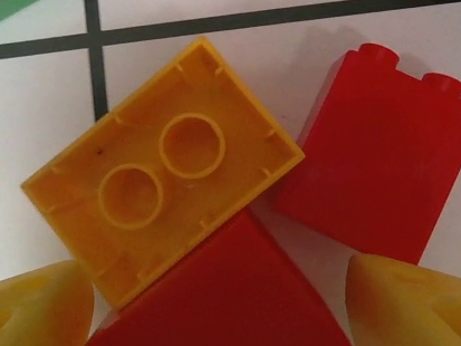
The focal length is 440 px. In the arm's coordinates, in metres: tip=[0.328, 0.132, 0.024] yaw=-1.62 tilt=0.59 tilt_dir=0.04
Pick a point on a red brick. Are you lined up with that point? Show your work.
Red brick: at (219, 294)
Where the gripper would land: (217, 282)
Error right in the image ≈ 0.001 m
Error up in the image ≈ 0.001 m
Image right, in the arm's axes = (cos(yaw), sin(yaw)) = (cos(-1.62), sin(-1.62)) = (-0.049, -0.999)
Image up, in the arm's axes = (-sin(yaw), cos(yaw)) = (0.999, -0.049)
Move = error right × image right + error up × image up = 0.001 × (-0.049, -0.999) + 0.001 × (0.999, -0.049) = (0.001, -0.001) m
Target = tip + move = (0.328, 0.132) + (0.001, -0.001) = (0.329, 0.131) m
Length of the move = √(0.001² + (-0.001)²) = 0.001 m
Lined up (within 0.02 m)? 0.001 < 0.02, so yes
